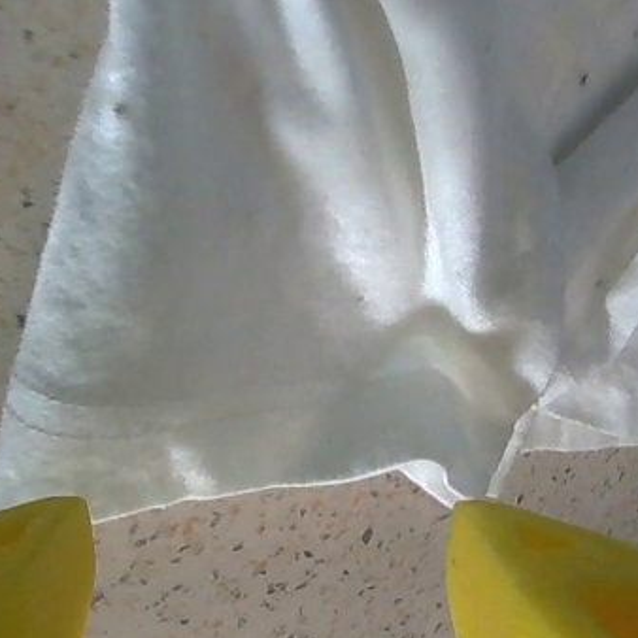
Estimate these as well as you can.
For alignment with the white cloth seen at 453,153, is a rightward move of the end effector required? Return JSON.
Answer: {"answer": true}
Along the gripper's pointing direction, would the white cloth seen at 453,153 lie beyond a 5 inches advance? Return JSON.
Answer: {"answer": false}
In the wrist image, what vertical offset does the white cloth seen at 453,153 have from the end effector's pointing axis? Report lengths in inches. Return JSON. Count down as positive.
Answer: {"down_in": -1.1}
